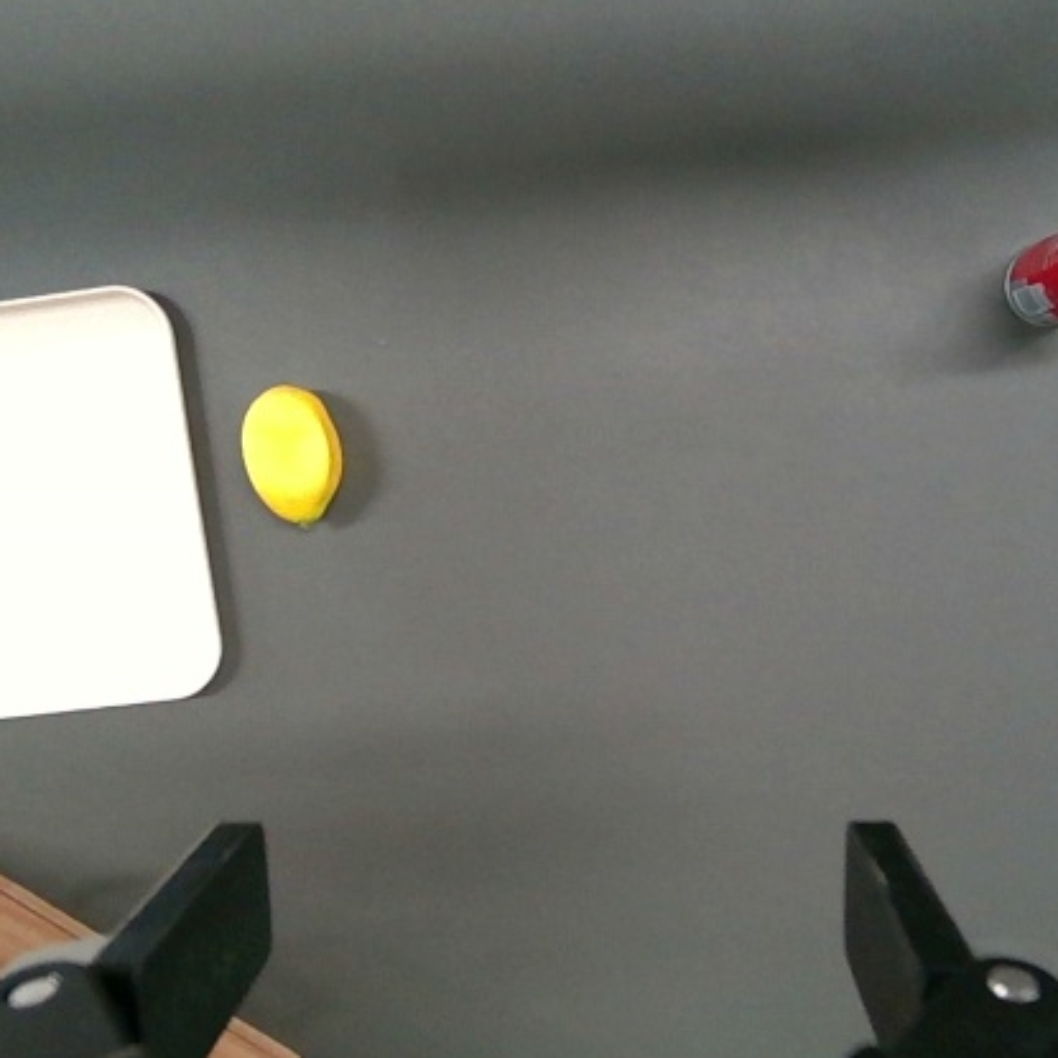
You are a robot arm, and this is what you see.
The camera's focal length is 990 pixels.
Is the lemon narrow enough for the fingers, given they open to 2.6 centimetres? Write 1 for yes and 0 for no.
0
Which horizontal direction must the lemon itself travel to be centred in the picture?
right
